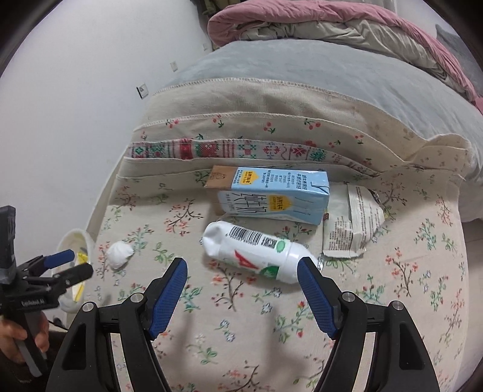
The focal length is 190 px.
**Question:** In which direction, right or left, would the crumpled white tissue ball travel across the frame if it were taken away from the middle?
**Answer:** left

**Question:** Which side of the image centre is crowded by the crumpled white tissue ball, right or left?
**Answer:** left

